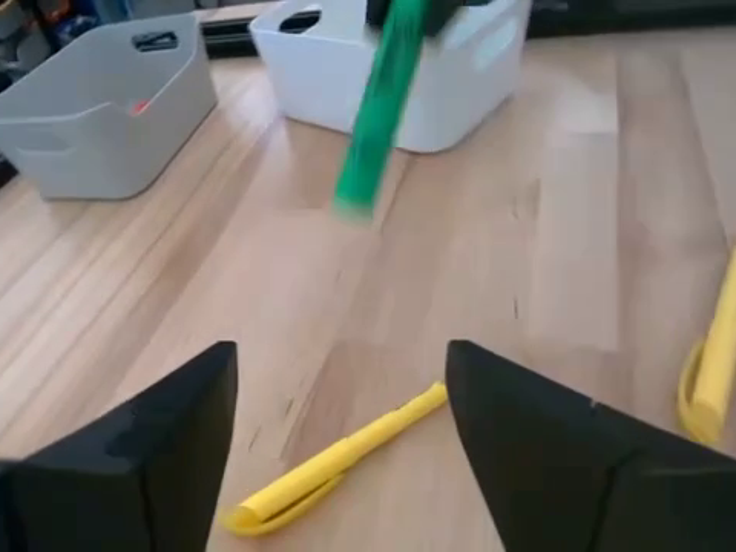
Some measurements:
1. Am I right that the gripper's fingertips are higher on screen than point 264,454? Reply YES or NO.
YES.
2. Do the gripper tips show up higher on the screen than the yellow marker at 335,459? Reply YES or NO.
YES.
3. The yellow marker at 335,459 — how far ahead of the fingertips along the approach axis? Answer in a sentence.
Counting only the direction the gripper points, the yellow marker at 335,459 is ahead of the jaw tips by 0.08 metres.
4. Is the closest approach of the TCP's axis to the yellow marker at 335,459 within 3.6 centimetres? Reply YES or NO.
NO
